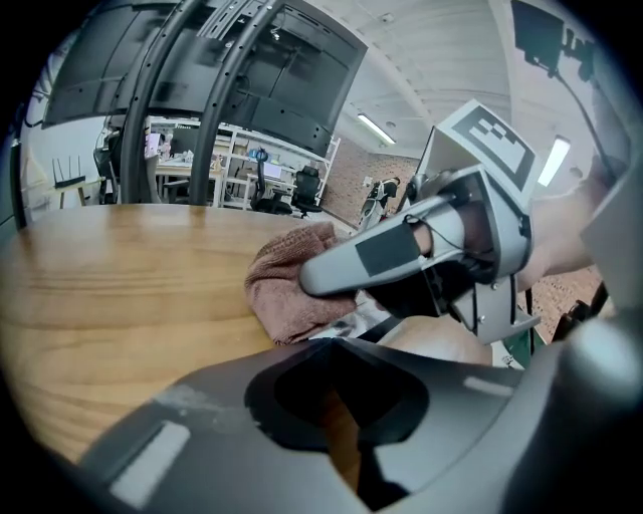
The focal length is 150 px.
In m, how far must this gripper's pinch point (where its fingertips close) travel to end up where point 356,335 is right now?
0.04

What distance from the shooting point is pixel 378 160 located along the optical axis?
3484 mm

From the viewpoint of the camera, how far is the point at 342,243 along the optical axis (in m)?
0.10

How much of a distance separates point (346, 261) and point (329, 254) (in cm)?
1.3

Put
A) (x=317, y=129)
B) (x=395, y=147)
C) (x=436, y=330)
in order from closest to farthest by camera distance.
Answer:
(x=436, y=330) < (x=317, y=129) < (x=395, y=147)

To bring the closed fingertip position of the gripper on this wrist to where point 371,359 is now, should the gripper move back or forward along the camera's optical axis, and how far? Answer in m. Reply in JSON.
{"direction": "back", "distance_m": 0.054}

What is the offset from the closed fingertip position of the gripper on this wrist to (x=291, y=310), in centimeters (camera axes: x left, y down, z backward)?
(3.4, -1.4, -0.4)

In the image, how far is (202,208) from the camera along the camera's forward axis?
30.7 centimetres

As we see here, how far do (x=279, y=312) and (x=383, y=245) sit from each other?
9.3 centimetres

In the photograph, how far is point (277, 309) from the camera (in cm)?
11.6

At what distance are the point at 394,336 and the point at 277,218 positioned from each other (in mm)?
400

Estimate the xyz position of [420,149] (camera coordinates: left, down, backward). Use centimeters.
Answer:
(-216.8, -257.4, -266.0)

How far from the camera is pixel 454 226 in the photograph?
0.08 metres

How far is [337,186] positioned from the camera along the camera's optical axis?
14.818ft

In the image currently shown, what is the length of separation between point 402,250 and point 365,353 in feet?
0.22

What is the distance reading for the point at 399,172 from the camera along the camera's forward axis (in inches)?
124.30

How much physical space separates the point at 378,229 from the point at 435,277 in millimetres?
87

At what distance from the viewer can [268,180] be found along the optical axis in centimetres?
210.8

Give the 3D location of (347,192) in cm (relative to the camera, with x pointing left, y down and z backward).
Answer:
(-64.8, -208.6, -430.9)

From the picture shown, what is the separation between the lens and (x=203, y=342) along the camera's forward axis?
0.09 m

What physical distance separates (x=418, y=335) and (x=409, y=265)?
0.15 meters

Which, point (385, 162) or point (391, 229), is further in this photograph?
point (385, 162)

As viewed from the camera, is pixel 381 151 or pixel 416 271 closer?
pixel 416 271

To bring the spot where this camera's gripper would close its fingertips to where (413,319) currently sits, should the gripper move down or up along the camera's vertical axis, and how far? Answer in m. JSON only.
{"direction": "down", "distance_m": 0.036}

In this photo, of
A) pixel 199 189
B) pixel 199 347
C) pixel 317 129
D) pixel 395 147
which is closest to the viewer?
pixel 199 347

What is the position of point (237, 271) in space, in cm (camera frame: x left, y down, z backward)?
(10.8, 1.3, -17.1)

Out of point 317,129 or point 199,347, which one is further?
point 317,129
